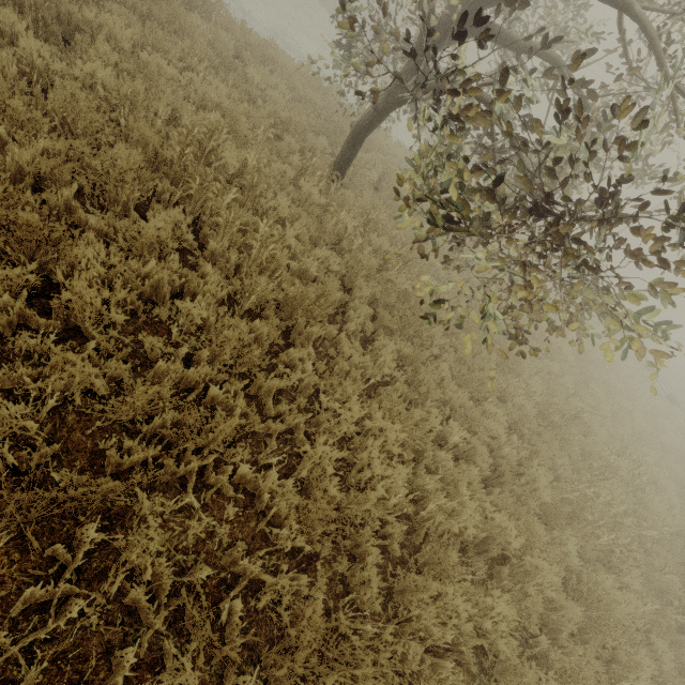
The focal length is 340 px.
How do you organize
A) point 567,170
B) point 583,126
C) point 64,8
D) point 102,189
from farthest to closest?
point 64,8
point 567,170
point 102,189
point 583,126

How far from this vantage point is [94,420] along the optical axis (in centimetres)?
289

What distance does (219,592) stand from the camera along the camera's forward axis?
8.99ft

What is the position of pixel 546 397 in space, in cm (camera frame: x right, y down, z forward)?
(489, 132, 821)

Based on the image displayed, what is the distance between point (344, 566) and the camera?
3.32 metres

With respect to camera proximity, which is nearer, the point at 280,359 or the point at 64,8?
the point at 280,359

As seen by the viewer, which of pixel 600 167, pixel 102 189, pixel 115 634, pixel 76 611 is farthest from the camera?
pixel 600 167

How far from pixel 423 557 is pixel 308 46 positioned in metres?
23.3

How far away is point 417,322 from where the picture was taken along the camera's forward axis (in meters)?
5.98

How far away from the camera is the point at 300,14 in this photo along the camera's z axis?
76.2 ft

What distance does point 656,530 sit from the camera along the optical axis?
6863 millimetres

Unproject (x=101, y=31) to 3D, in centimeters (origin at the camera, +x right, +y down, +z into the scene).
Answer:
(-400, -516, 568)

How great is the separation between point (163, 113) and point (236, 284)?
313 centimetres

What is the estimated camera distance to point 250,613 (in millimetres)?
2781

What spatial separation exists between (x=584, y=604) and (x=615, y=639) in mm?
724

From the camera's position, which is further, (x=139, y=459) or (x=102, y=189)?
(x=102, y=189)

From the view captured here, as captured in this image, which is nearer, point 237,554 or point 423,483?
point 237,554

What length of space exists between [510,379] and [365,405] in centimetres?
478

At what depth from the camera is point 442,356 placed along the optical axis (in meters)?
6.63

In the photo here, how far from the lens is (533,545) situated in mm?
4523

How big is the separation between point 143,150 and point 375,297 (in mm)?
4107

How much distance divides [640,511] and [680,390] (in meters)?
25.2
